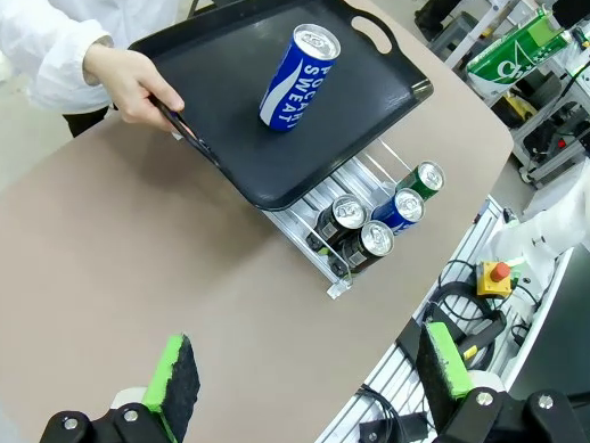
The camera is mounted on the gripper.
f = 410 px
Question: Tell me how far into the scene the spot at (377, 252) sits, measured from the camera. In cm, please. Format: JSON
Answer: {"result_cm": 54.7}

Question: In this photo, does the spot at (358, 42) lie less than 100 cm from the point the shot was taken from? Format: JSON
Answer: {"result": true}

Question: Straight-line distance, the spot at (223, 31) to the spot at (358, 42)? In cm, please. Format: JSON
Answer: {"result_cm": 24.1}

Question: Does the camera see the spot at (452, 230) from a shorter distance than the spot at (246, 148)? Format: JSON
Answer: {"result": false}

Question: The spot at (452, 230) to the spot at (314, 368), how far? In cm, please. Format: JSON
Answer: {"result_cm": 39.3}

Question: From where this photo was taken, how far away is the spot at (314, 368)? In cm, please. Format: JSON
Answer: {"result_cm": 58.4}

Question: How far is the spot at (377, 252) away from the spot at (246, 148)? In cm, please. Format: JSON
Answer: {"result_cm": 22.0}

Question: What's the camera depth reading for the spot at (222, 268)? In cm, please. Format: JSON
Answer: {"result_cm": 59.7}

